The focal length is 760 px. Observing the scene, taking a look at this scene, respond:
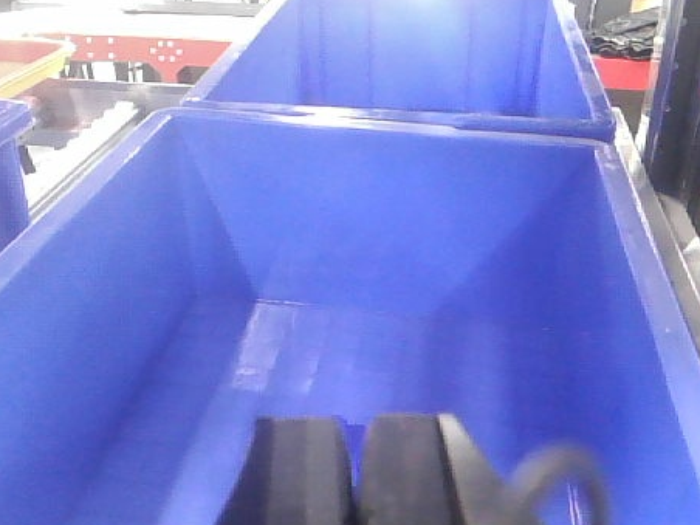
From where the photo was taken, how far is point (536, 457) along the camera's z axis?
511mm

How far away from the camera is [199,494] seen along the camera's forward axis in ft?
1.586

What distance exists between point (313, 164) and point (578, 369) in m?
0.248

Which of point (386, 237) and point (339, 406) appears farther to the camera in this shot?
point (386, 237)

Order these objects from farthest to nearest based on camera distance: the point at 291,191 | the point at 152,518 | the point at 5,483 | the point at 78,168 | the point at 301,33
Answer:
the point at 301,33 > the point at 78,168 > the point at 291,191 > the point at 152,518 > the point at 5,483

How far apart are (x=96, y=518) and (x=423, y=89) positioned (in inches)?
28.66

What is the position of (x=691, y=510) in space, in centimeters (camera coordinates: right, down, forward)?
(12.9, 9.4, 29.2)

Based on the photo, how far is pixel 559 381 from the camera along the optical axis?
571 millimetres

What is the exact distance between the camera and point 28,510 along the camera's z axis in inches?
16.49

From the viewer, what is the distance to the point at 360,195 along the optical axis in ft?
1.985

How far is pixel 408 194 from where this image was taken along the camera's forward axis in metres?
0.598

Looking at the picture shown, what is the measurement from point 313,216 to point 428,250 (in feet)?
0.317

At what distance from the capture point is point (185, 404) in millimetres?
552

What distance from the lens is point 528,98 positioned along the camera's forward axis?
1.011 m

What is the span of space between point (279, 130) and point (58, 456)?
0.281 m

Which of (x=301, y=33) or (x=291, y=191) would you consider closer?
(x=291, y=191)

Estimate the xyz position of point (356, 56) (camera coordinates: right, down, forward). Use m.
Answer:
(0.009, -0.274, 1.021)

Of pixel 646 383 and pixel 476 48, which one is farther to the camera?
pixel 476 48

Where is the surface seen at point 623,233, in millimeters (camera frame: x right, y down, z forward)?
(160, -17, 451)

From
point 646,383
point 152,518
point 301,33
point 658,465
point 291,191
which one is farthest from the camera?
point 301,33

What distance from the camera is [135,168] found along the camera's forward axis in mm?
532

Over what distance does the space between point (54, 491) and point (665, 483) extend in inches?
12.90

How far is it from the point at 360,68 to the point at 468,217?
49.0 centimetres
